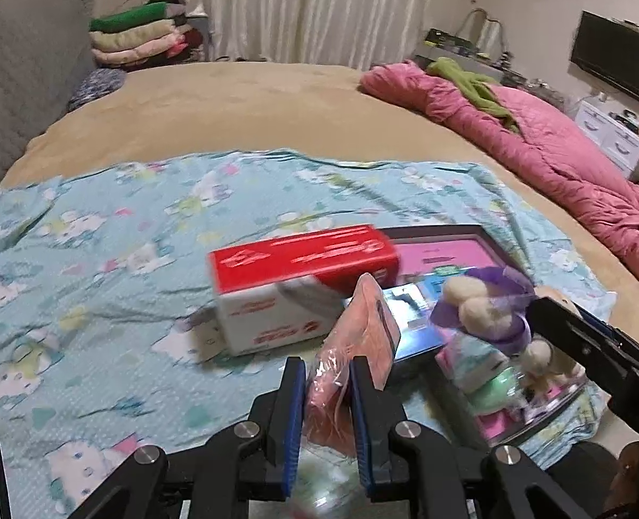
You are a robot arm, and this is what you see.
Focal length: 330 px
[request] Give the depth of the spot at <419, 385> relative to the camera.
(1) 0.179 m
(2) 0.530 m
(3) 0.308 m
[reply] 3
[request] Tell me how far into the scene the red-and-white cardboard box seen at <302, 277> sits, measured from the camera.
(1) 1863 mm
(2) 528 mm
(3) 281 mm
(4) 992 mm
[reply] 3
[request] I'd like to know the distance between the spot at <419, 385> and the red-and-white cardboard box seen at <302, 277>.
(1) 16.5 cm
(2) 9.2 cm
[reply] 1
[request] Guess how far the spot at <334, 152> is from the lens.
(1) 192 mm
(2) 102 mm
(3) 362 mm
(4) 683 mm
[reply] 4
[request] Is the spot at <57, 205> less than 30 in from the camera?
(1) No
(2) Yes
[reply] 2
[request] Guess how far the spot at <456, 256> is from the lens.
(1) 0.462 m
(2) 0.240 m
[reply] 1
